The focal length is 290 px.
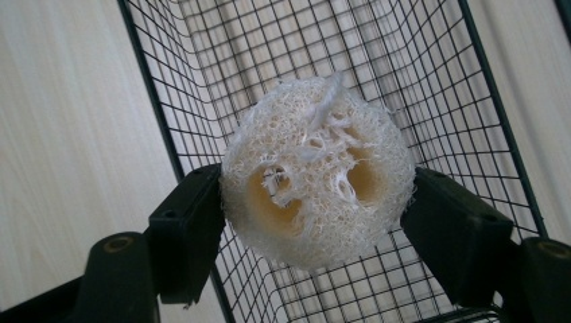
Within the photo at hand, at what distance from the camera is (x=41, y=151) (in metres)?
0.228

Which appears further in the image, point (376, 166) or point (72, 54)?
point (72, 54)

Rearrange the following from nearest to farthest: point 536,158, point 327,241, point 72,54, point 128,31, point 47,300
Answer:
point 47,300 < point 327,241 < point 128,31 < point 536,158 < point 72,54

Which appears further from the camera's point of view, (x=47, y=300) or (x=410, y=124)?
(x=410, y=124)

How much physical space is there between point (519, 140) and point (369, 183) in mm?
183

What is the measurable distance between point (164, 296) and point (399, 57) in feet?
0.660

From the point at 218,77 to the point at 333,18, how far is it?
0.092 m

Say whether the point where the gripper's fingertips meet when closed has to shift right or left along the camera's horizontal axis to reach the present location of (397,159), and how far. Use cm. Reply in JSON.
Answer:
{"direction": "right", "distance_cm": 2.0}

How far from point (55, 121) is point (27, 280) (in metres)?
0.128

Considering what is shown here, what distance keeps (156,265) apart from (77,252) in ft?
0.698

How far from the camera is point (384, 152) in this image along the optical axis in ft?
0.241

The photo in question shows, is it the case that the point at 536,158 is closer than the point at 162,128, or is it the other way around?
the point at 162,128

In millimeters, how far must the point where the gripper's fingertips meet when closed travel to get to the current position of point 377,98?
119

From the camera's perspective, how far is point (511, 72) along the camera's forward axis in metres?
0.197

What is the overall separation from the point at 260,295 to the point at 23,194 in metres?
0.203

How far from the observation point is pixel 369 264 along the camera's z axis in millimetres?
208

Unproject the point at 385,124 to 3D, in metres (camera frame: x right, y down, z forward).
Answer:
(0.026, -0.009, 0.074)

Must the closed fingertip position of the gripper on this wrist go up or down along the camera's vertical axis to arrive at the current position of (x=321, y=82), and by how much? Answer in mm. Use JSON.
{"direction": "up", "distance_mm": 27}

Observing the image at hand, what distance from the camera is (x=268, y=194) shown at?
8.0 centimetres

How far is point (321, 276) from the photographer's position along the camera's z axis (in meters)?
0.211

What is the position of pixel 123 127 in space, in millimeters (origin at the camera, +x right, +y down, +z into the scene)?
(-123, -26, 222)

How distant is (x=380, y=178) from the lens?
7.5 centimetres

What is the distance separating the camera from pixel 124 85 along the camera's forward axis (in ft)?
0.727

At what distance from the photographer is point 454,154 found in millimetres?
201

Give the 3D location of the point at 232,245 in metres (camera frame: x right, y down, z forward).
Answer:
(-0.039, 0.063, 0.217)

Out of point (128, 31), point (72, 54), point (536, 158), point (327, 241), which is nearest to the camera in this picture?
point (327, 241)

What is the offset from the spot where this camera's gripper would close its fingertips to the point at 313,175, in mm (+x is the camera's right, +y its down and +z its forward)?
(-2, -3, -38)
